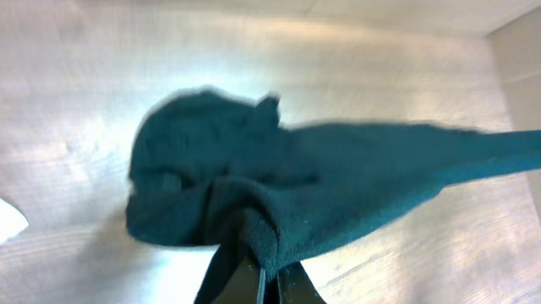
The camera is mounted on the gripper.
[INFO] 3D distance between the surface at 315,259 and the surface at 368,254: 5.0 inches
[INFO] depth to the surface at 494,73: 34.6 inches
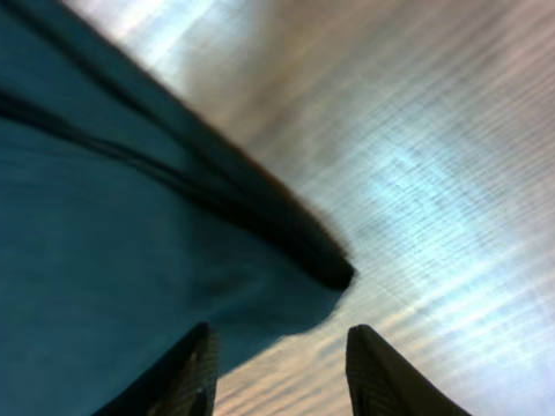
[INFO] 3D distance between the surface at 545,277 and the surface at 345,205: 3.3 inches
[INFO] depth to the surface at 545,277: 5.4 inches
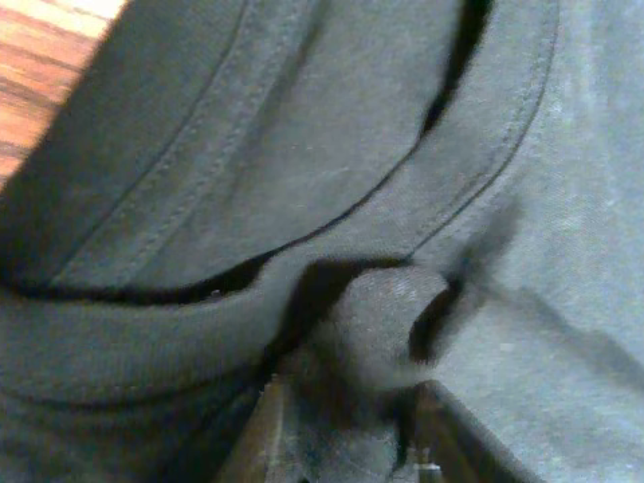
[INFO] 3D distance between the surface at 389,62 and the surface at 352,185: 1.2 inches
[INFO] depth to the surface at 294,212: 4.1 inches
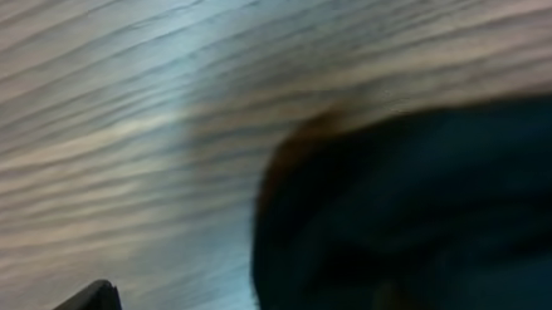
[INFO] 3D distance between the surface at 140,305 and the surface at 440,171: 5.6 inches
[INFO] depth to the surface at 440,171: 6.5 inches
